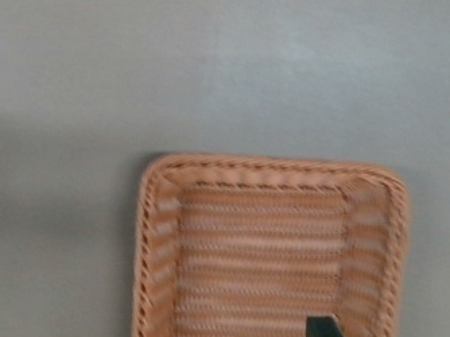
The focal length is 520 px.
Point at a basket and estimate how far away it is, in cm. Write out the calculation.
Location: (255, 244)
Edges: (134, 305), (397, 317)
Size in the image = sqrt((397 - 134)^2 + (317 - 305)^2) = 263 px
Real size ≈ 24.4 cm
Depth = focal length * real size / size in the image = 520 * 24.4 / 263 = 48.2 cm
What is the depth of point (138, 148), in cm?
52.8
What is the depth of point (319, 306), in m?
0.539
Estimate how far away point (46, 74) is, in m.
0.523
